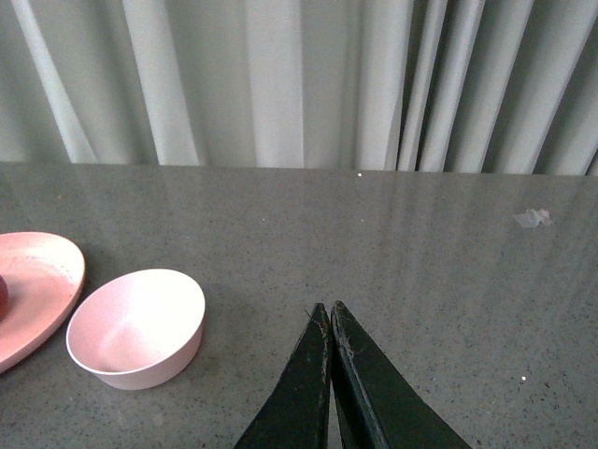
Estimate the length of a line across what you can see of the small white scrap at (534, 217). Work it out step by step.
Physical span ≈ 5.3 cm
Edges: (515, 219), (549, 217)
Apparent span = √((549 − 515)² + (219 − 217)²) = 34 px
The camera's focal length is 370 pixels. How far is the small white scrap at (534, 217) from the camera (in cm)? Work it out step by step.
Distance from the camera = focal length × physical span / apparent span = 370 × 5.3 / 34 = 57.7 cm
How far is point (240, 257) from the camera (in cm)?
47.7
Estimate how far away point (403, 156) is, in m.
0.652
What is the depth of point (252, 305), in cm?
40.9
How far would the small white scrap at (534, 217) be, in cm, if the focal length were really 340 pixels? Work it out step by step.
Distance from the camera = focal length × physical span / apparent span = 340 × 5.3 / 34 = 53.0 cm
